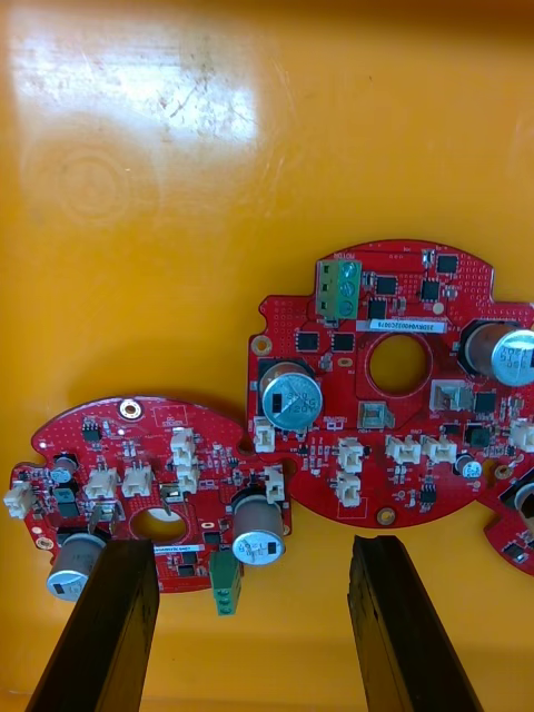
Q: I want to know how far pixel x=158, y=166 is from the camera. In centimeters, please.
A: About 12.3cm
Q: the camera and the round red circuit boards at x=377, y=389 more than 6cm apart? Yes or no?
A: Yes
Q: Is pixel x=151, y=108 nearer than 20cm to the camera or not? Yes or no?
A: Yes
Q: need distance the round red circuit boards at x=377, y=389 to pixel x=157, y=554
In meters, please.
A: About 0.099m
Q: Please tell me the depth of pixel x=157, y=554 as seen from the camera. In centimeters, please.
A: About 15.8cm
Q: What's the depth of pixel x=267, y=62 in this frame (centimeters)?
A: About 11.5cm
